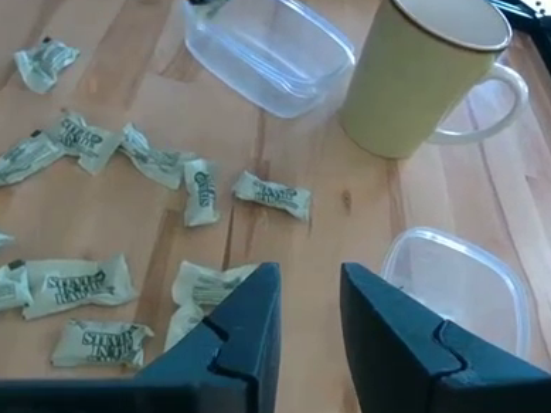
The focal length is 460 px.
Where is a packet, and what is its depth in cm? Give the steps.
Location: (98, 341)
Opposite edges: (58, 343), (143, 343)
Span in the image = 143 - 58 = 85 px
True span ≈ 4.2 cm
Depth = focal length * true span / span in the image = 460 * 4.2 / 85 = 22.7 cm
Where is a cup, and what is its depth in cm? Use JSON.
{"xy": [441, 33], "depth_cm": 29.4}
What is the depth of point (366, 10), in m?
0.535
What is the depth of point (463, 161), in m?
0.414
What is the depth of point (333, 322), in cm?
28.2
